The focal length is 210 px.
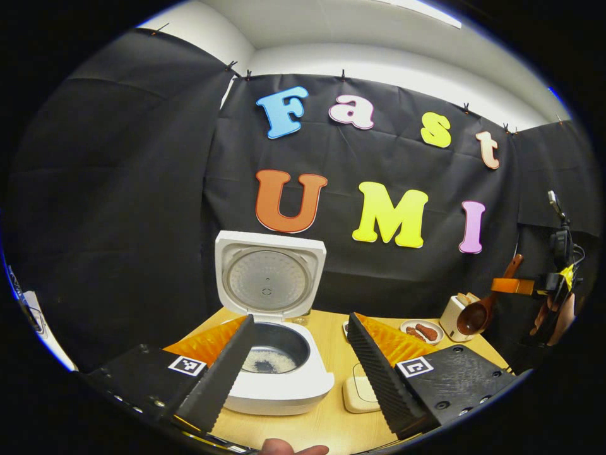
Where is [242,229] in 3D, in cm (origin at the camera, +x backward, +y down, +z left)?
(-87.0, 0.7, 26.9)

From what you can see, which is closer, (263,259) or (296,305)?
(263,259)

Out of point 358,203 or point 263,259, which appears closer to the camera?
point 263,259

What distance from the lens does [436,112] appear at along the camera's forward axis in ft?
2.32

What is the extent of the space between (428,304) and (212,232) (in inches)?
44.27

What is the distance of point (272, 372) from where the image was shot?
13.56 inches

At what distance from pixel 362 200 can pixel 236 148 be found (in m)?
0.64

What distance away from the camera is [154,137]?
21.08 inches

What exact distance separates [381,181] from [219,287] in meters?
0.77

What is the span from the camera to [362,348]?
10.5cm

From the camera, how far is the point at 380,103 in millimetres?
764

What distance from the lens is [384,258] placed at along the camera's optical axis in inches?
32.03

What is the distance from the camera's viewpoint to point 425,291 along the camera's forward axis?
79.2 cm

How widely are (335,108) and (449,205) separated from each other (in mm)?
753

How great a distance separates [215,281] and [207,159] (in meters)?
0.66

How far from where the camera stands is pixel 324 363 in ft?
1.42

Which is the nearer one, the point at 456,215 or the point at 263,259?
the point at 263,259

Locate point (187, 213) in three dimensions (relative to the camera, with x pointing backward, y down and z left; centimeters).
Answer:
(-76.2, -7.1, 49.7)

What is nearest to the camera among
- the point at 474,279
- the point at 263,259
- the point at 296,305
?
the point at 263,259

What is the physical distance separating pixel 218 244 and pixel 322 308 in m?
0.66

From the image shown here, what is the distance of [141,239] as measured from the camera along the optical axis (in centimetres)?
57.3

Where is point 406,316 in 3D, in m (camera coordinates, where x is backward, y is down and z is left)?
(-0.807, 0.495, -0.508)

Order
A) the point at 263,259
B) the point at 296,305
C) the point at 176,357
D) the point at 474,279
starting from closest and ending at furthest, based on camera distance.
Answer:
the point at 176,357 < the point at 263,259 < the point at 296,305 < the point at 474,279
